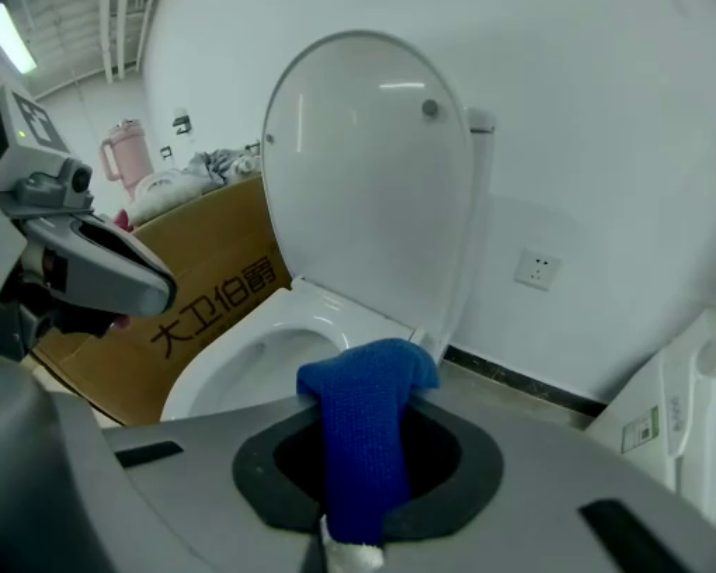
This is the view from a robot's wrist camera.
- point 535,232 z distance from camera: 13.1 in
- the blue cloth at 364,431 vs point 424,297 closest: the blue cloth at 364,431
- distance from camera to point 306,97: 8.8 in
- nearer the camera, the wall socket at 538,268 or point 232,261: the wall socket at 538,268
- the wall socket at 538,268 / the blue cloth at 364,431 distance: 19.5 in
